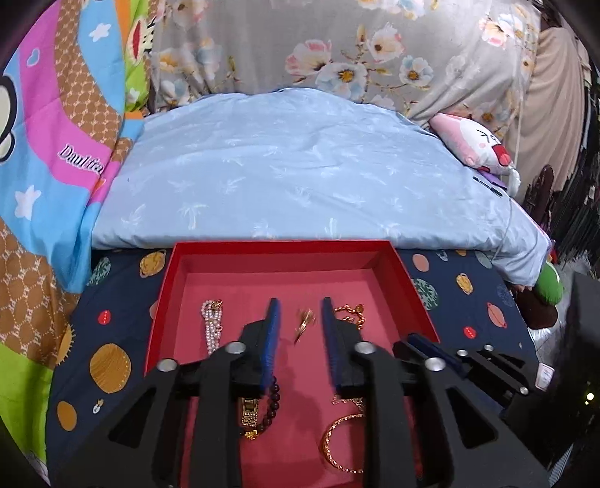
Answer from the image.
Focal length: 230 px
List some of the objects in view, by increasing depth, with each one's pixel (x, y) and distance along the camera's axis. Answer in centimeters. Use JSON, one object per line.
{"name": "black bead bracelet", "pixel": [251, 433], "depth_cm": 13.3}
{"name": "gold chain bracelet", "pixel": [357, 311], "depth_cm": 23.6}
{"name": "red box", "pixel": [245, 276], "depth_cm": 25.0}
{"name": "pink plush pillow", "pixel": [470, 142], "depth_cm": 68.0}

